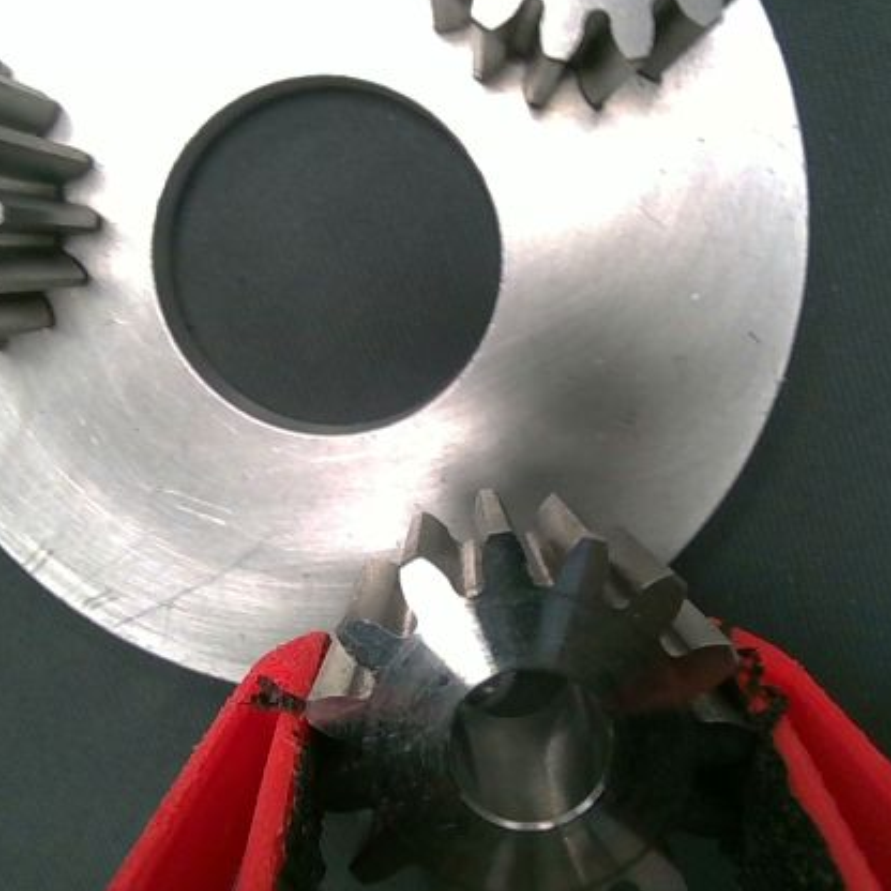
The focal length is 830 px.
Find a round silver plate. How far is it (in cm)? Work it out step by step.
Location: (204, 530)
Endpoints: (54, 305), (797, 305)
Size in the image = 797 - 54 = 743 px
Physical size: about 10.9 cm
Distance = focal length * physical size / size in the image = 830 * 10.9 / 743 = 12.2 cm
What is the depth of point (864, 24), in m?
0.118
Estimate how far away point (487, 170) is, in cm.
11.7
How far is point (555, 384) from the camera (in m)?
0.123
